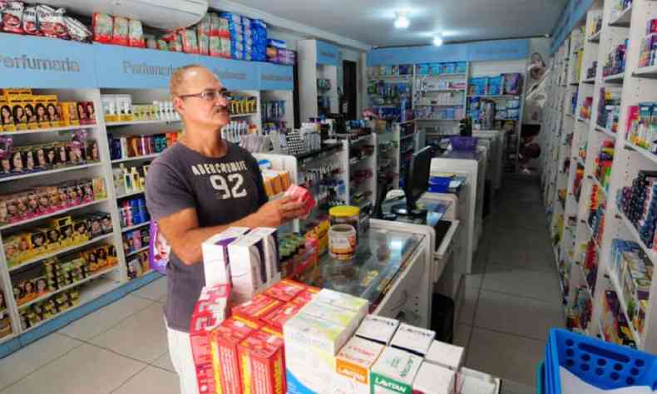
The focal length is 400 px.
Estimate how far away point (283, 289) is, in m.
1.140
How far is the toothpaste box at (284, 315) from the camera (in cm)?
100.1
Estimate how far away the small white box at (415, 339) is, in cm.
91.1
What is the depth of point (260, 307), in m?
1.046
